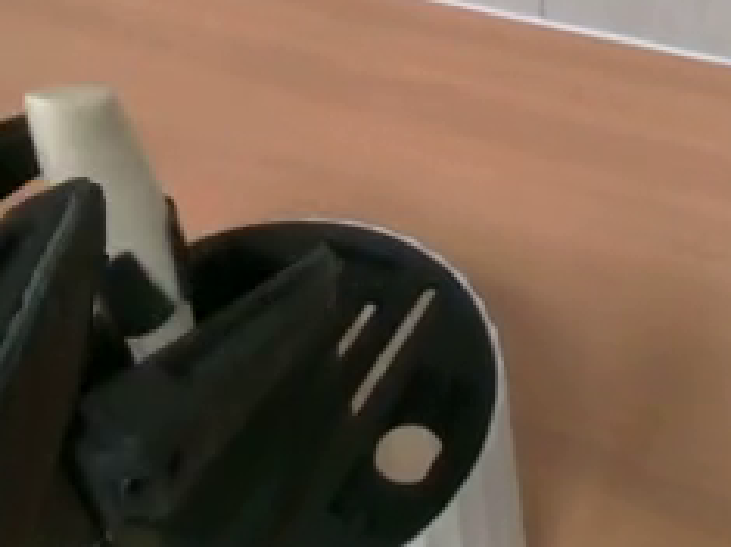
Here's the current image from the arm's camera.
### How far is the spot at pixel 104,17 located from the spot at pixel 222,32 in m? Answer in a sentence.
I get 0.125 m.

### Say the depth of the spot at pixel 402,7. Give it in m. Tell me briefly.
0.811 m, roughly.

### So how far away from us is the spot at pixel 449,445 in this picture in m? Answer in a sentence.
I'd estimate 0.303 m.

### depth of the spot at pixel 222,32
Give it in m. Answer in a sentence.
The depth is 0.854 m.

